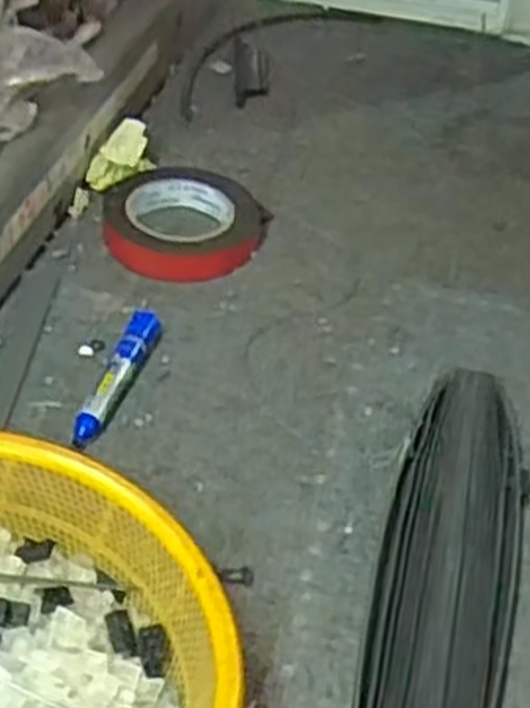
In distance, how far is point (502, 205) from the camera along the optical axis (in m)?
0.922

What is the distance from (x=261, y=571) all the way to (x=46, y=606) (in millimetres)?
136

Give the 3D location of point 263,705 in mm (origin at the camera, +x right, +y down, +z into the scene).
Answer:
(-1, 176, 515)

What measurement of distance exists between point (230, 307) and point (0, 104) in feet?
0.734

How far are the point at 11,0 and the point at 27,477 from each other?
386 mm

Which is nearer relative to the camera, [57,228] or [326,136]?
[57,228]

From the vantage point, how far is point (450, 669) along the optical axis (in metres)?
0.535

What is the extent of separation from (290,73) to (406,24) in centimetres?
20.4

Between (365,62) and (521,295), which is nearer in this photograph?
(521,295)

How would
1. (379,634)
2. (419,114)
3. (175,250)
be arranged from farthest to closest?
(419,114) > (175,250) > (379,634)

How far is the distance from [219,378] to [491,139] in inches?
17.52

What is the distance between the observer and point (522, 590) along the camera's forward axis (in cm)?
59.0

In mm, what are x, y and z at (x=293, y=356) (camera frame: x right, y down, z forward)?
(19, 2, 725)

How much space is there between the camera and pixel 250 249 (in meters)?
0.823

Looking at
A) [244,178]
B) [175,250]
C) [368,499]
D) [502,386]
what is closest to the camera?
[368,499]

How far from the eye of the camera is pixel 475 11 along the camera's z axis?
1.205 metres

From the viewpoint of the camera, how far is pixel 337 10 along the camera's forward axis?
124.3cm

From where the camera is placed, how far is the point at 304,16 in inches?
48.47

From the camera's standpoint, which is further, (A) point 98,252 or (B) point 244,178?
(B) point 244,178

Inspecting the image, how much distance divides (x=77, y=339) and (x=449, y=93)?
1.736 ft

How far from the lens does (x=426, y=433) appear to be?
66.4 centimetres

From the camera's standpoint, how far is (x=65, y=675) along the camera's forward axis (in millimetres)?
471

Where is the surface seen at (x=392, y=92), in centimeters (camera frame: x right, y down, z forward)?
(13.1, -27.0, 108.0)
